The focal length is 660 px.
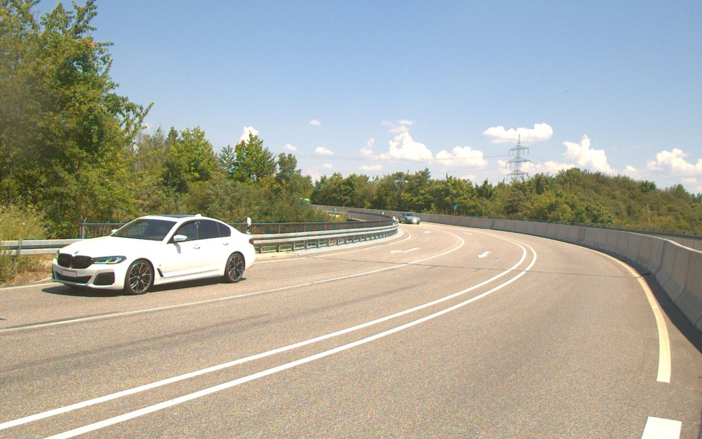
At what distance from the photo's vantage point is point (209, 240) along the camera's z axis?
14.1 meters

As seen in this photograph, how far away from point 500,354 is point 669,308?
6799 millimetres

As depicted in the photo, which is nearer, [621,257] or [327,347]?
[327,347]

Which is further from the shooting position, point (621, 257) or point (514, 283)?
point (621, 257)

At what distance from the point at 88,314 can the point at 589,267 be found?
1875 cm

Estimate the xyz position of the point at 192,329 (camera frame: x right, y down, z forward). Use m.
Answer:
(-2.22, 1.47, 9.20)

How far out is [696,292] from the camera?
41.8 feet

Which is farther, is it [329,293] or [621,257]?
[621,257]

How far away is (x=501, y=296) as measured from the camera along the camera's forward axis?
46.6 ft

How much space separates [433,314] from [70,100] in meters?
16.6

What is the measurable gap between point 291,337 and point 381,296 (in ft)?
16.6

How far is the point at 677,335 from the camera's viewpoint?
32.1ft

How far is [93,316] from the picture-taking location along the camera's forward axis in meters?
10.0

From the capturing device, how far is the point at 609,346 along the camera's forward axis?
869 cm

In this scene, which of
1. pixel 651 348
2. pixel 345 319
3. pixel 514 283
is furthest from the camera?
pixel 514 283

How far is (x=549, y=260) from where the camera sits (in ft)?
88.7

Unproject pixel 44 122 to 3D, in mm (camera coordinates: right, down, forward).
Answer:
(-9969, -3006, 21217)

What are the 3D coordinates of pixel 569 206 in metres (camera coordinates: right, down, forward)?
(25.60, -1.45, 77.03)

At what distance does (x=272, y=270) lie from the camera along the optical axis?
61.2 ft

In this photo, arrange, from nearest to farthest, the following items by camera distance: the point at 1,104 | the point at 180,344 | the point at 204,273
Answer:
the point at 180,344, the point at 204,273, the point at 1,104

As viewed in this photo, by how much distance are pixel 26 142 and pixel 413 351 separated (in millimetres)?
17645

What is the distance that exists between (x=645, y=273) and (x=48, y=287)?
711 inches

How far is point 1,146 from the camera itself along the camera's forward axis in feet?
70.2
